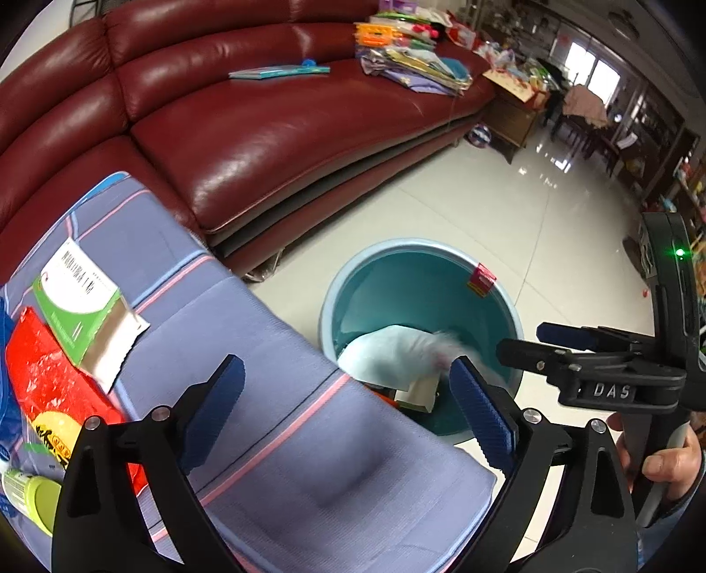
Give an estimate of the distance between the spot at (449, 162) and the spot at (343, 69). In centimeters, please. Digits only.

74.9

How long would a straight line from the spot at (294, 418) to the spot at (334, 515) be? In centimeters, please. Digits only.

7.0

what is distance of the spot at (343, 69) to the camera
In centimeters, please. Digits only.

78.2

How far does the spot at (294, 418) lie from the point of view of this shot? In centimeters, please. Digits only.

15.5

Compute the norm of the vector from the spot at (138, 389) to the spot at (167, 389). In centimeters, please. Digits only.

2.7

Estimate the camera's range to the spot at (334, 515). In centimeters, please. Digits only.

12.4

